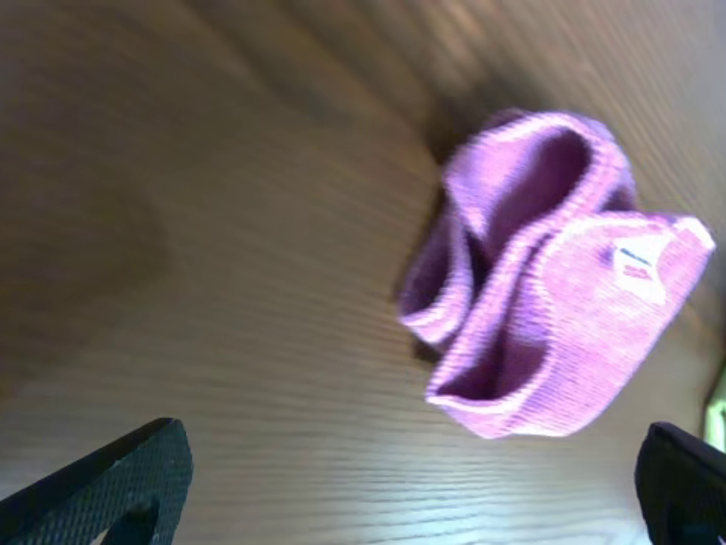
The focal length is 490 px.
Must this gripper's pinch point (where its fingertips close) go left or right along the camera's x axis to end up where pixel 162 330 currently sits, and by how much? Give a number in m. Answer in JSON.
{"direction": "left", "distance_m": 0.060}

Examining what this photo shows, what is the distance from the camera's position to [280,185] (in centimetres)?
14.5

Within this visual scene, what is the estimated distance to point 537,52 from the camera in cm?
19.9

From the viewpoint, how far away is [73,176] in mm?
115

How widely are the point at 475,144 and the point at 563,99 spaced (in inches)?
3.48

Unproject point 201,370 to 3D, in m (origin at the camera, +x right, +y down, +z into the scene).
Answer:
(-0.045, 0.028, 0.143)

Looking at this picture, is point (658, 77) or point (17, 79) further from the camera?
point (658, 77)

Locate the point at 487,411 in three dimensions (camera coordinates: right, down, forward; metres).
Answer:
(0.045, 0.050, 0.173)

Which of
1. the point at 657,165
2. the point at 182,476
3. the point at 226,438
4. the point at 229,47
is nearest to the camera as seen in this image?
the point at 182,476

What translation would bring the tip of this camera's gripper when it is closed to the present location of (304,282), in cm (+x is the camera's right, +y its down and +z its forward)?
(-2.6, -3.1, 6.2)

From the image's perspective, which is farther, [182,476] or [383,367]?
[383,367]

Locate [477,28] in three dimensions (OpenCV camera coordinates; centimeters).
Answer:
(4.2, -8.9, 17.6)

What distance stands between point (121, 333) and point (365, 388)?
86 millimetres

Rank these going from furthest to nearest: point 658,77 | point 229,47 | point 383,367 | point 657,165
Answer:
point 657,165
point 658,77
point 383,367
point 229,47

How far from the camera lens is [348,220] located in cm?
16.2

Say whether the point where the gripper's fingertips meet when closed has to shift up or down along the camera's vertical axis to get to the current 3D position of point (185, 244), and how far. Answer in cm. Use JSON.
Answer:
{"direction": "up", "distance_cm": 4.1}

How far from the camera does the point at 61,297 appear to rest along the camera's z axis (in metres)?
0.119

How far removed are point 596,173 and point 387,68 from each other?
0.075 meters

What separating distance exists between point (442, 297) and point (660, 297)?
0.350ft

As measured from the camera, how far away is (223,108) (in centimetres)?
13.0

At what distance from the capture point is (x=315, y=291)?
0.525 ft

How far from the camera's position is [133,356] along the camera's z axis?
0.430ft

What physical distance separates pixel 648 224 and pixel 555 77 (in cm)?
8.4

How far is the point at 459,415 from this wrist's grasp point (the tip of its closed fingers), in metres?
0.094

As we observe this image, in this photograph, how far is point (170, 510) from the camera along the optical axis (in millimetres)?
96

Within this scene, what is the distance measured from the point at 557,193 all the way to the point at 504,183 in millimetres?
18

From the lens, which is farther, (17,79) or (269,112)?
(269,112)
